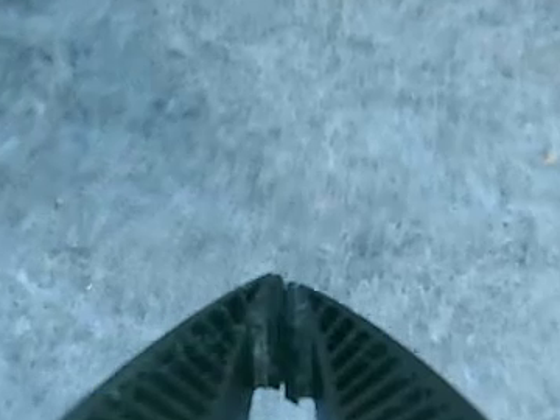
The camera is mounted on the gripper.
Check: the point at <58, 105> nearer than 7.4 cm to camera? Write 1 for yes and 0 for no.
0
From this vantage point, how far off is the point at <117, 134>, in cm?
About 17.1 cm.
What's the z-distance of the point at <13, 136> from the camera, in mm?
About 175 mm from the camera.
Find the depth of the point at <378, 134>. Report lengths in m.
0.163 m from the camera.
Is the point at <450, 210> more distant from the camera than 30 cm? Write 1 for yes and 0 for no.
0
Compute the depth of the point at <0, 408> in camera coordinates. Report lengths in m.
I'd estimate 0.186 m.
